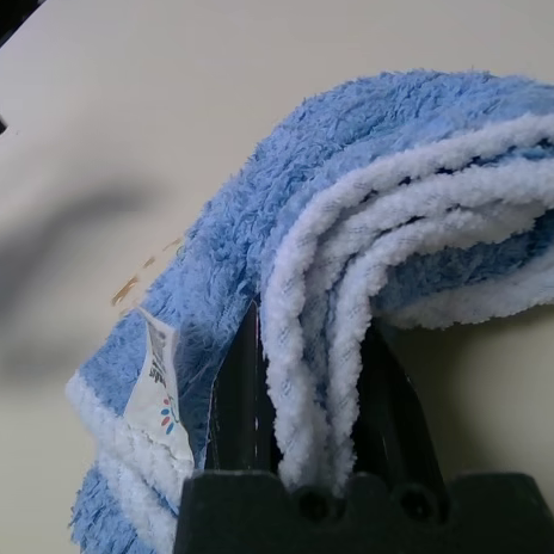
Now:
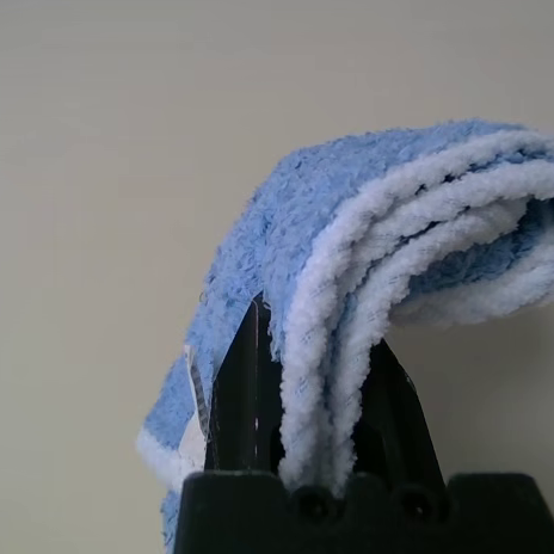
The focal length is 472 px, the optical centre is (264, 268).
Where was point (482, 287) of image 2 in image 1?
moved
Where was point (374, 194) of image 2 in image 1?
moved
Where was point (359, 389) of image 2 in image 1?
on the gripper
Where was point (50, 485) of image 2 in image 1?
out of view
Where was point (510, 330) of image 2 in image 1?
out of view
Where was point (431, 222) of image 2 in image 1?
moved
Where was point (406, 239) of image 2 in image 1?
moved
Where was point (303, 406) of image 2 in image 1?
moved
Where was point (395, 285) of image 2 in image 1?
moved
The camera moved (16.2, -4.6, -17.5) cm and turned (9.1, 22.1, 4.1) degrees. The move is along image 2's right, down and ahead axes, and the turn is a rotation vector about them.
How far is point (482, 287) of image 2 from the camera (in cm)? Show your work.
Match in image 1: it moved, so can't triangulate
Depth by eye ≈ 10.7 cm
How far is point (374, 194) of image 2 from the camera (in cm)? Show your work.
Match in image 1: it moved, so can't triangulate
Depth by eye ≈ 8.6 cm
